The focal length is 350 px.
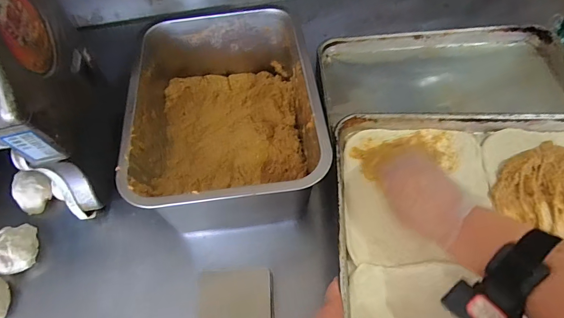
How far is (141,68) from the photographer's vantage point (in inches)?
20.55

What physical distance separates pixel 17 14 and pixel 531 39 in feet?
2.530

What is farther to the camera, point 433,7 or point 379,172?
point 433,7

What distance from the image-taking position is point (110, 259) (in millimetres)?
524

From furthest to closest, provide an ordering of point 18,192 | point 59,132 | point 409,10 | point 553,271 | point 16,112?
point 409,10, point 18,192, point 59,132, point 16,112, point 553,271

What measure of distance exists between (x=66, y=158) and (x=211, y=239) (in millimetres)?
228

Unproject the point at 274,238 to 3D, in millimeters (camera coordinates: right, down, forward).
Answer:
(-12, 120, 523)

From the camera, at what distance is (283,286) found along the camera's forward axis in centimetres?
49.5

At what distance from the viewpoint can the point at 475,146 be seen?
491 mm

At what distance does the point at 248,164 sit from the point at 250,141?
4.3 centimetres

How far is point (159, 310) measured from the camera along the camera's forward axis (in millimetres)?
497

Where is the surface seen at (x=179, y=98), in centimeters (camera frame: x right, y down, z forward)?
(-18.6, -10.9, 63.2)

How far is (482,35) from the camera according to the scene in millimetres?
629

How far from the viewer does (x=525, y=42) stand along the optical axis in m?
0.645

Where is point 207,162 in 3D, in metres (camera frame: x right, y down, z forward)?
(-0.120, 0.006, 0.559)

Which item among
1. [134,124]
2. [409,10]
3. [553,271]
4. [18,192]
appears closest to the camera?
[553,271]

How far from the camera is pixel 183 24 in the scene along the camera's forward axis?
0.592 meters

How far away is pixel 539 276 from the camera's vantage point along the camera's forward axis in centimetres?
28.7

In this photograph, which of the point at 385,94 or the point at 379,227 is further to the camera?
the point at 385,94

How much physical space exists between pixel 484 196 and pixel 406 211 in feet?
0.455

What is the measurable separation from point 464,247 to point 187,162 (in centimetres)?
40.7

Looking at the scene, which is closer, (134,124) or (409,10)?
(134,124)

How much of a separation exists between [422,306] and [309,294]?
0.544 feet
